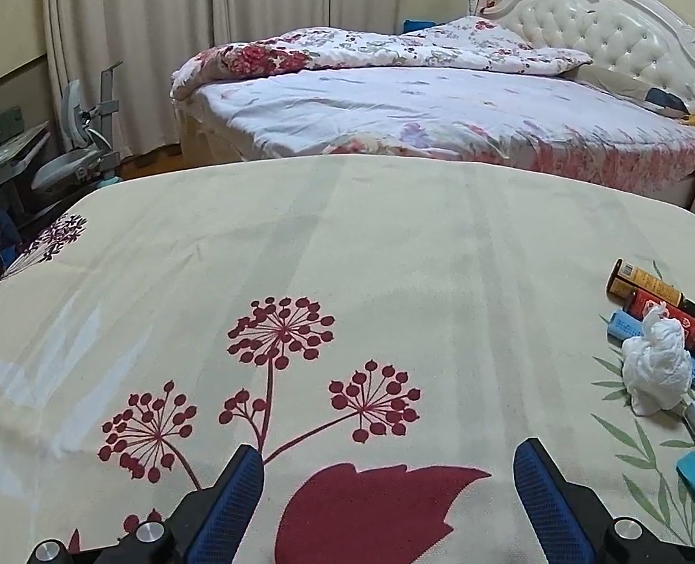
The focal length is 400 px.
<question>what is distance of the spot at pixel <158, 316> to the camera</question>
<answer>22 cm</answer>
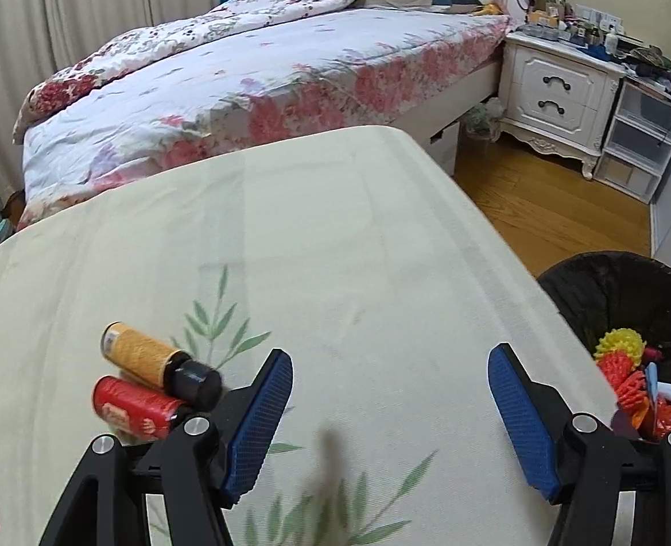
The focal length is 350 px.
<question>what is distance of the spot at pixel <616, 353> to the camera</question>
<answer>24 cm</answer>
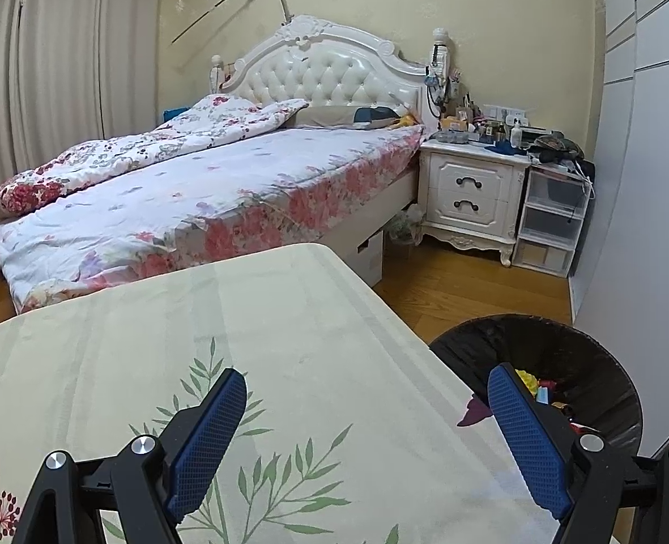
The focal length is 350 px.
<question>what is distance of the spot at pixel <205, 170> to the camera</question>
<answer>97 cm</answer>
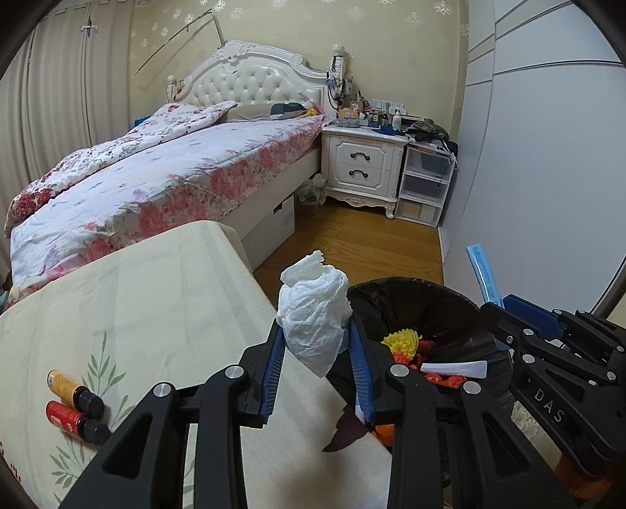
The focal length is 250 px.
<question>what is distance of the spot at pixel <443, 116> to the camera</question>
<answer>141 cm</answer>
